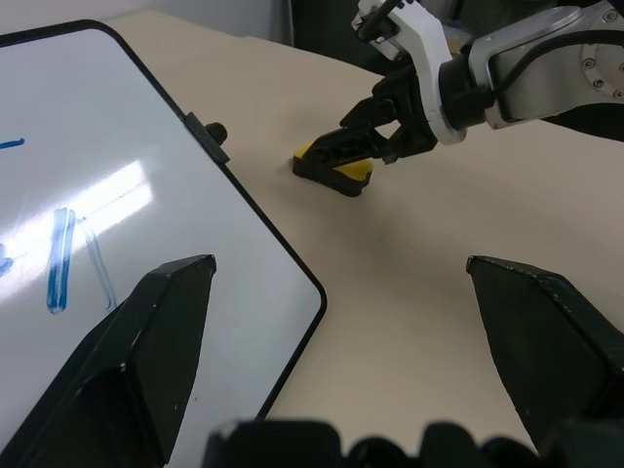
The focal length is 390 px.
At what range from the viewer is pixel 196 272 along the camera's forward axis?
8.9cm

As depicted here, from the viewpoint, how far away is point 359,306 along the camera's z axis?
269 mm

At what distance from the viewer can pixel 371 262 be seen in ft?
0.981

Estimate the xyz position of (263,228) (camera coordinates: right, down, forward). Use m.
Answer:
(-0.029, -0.005, 0.234)

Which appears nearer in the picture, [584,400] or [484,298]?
[584,400]

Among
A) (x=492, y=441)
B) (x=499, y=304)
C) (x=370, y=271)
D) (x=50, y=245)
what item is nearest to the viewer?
(x=492, y=441)

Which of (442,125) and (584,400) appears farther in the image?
(442,125)

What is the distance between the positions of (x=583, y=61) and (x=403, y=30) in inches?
3.94

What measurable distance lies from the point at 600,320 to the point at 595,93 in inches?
7.78

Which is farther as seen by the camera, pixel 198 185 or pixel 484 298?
pixel 198 185

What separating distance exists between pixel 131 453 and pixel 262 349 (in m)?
0.152

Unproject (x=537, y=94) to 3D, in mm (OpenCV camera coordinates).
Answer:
(131, -83, 219)

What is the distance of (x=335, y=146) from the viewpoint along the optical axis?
30.9 cm

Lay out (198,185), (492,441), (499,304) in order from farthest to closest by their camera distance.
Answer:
(198,185)
(499,304)
(492,441)

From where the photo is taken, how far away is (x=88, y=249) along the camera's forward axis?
6.46 inches

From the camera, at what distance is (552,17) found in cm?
21.1

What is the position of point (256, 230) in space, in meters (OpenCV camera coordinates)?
(-0.033, -0.004, 0.230)

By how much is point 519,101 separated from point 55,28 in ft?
0.818

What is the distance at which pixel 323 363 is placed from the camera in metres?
0.237

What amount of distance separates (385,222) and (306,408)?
0.173 meters

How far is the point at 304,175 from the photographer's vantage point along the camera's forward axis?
0.358 m

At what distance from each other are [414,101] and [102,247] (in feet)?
0.676

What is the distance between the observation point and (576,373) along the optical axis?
6.4 centimetres
